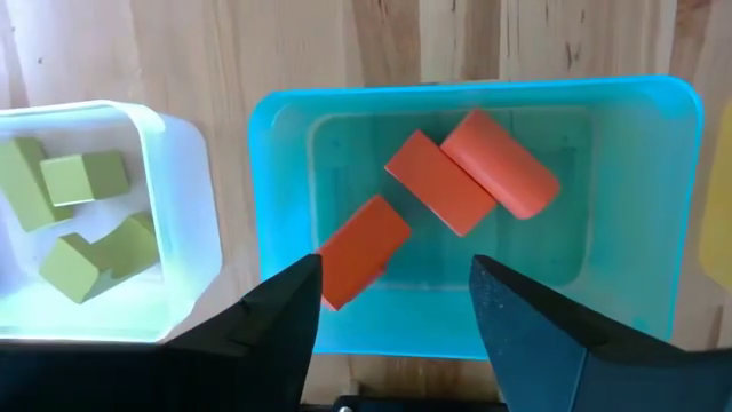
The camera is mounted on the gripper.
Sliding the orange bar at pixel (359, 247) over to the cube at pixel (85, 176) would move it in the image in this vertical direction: up.
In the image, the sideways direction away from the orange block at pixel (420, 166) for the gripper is left.
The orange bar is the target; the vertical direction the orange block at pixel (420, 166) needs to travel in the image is down.
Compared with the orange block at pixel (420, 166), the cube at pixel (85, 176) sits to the left in the photo.
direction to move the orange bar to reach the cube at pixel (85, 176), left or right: left
